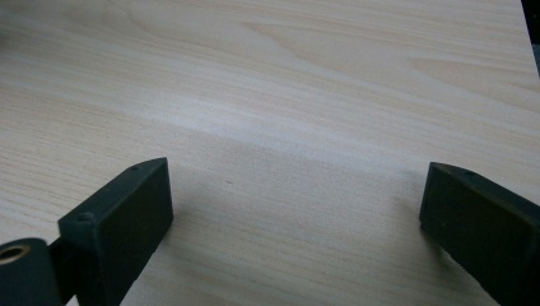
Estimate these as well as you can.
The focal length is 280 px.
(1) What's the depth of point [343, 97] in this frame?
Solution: 13.3 centimeters.
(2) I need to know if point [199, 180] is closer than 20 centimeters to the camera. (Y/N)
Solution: Y
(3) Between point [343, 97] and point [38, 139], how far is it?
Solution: Close to 13.9 centimeters.
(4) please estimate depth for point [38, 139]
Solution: It's 12.1 centimeters away.
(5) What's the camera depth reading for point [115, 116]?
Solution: I'd say 12.7 centimeters.
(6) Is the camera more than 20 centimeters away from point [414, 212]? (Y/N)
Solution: N
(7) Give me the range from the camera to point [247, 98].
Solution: It's about 13.2 centimeters away.
